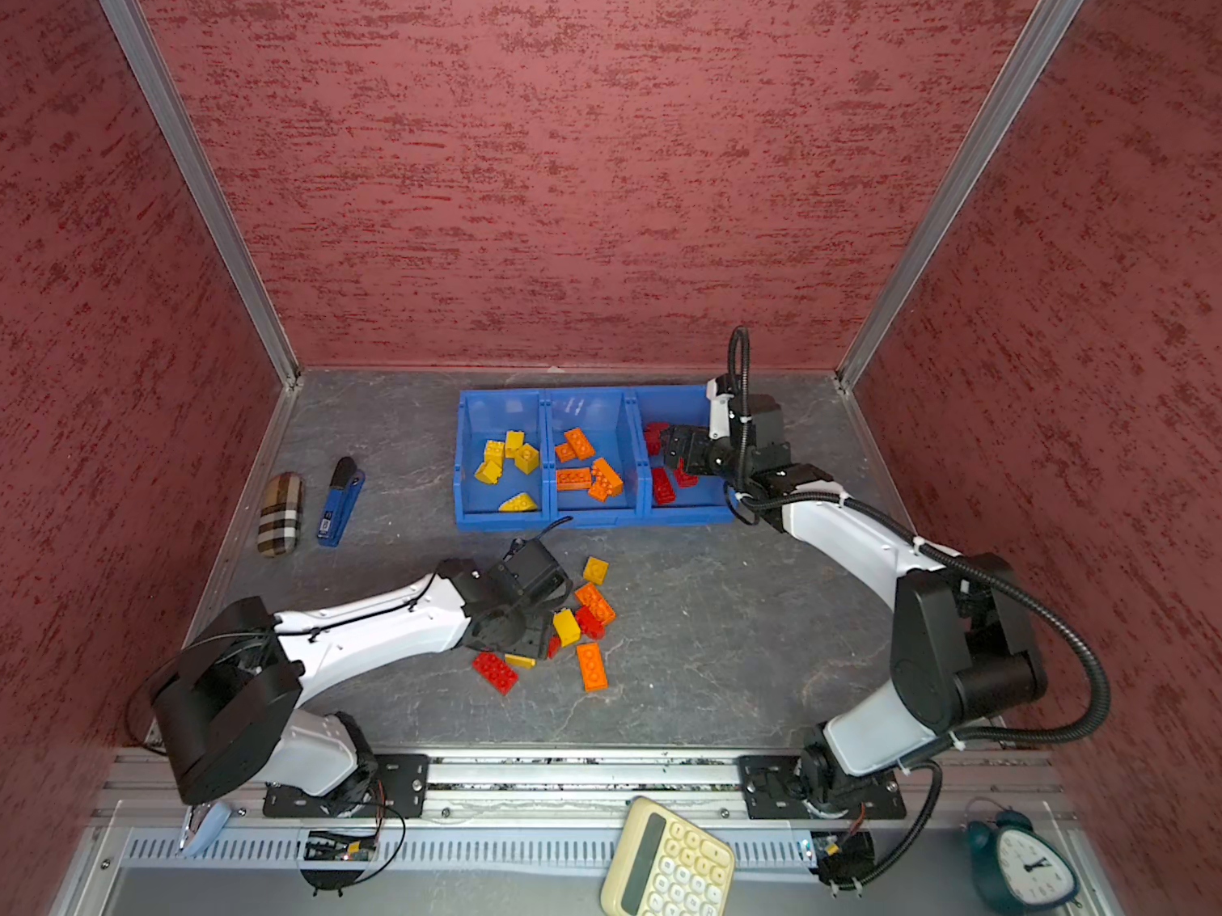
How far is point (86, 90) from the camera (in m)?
0.722
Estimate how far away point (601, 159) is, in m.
0.908
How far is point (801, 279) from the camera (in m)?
1.092
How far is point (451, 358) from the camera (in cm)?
126.0
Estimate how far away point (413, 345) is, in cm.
122.8
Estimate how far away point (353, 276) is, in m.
1.093
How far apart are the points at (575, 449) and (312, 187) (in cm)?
63.0
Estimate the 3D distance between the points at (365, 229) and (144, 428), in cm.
46.8
